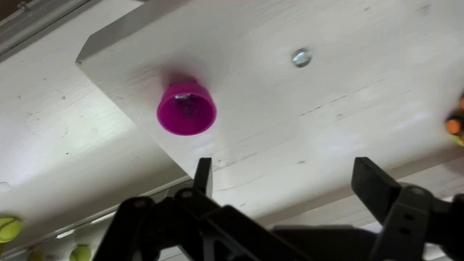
Would the magenta bowl make it through a 10 cm-wide passage?
A: No B: Yes
=> B: Yes
i need the depth for the yellow-green ball
A: 70.7 cm B: 47.3 cm
=> A: 70.7 cm
